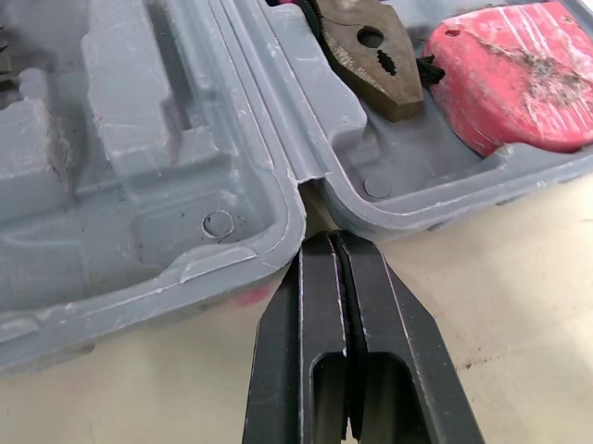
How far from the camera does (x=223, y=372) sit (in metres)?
0.09

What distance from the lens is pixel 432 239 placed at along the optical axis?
108 millimetres

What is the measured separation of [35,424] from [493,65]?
0.512 feet

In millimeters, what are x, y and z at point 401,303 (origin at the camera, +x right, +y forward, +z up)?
(19, 68, -16)

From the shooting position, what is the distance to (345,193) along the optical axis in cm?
8.9

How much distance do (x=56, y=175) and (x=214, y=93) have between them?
0.05 metres

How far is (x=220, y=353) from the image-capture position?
9.2 cm

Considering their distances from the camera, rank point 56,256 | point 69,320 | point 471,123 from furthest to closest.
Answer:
point 471,123, point 56,256, point 69,320

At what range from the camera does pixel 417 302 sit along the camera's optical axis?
69 mm

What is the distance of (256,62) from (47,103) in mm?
58

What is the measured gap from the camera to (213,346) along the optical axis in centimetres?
9.2

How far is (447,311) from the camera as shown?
0.345 feet

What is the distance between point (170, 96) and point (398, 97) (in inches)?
2.53

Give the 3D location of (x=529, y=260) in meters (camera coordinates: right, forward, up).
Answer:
(0.072, 0.112, -0.012)

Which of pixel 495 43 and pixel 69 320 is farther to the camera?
pixel 495 43

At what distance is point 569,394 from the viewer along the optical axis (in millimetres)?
101

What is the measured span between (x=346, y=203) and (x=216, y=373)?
0.175ft

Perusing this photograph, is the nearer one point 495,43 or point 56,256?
point 56,256

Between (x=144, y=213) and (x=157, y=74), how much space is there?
0.127 ft

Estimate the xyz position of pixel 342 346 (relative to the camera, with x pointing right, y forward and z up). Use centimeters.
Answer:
(0.7, 5.9, -2.0)

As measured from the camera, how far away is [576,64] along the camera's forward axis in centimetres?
11.5

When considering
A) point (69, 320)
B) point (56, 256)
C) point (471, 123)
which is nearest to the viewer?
point (69, 320)

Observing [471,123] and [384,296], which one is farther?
[471,123]
